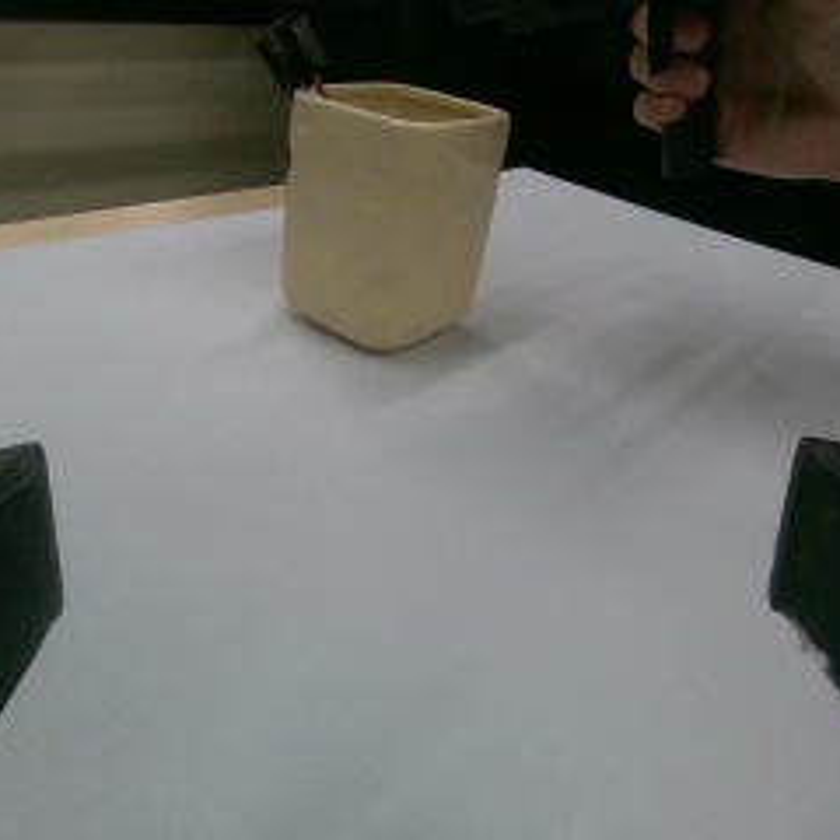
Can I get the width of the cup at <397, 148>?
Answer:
9.9 cm, roughly.
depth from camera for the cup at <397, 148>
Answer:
Its depth is about 31.6 cm.
